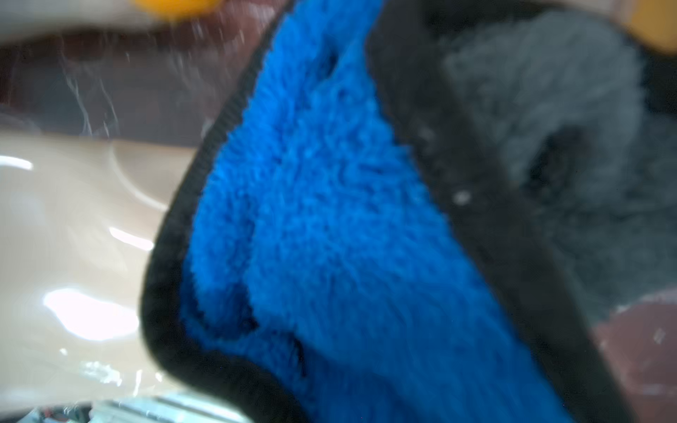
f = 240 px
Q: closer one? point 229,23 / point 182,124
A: point 229,23
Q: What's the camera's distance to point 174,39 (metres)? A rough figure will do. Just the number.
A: 0.16
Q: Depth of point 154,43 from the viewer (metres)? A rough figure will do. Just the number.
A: 0.16
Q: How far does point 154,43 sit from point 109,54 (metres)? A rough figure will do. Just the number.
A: 0.04
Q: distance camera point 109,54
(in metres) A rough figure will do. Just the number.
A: 0.17
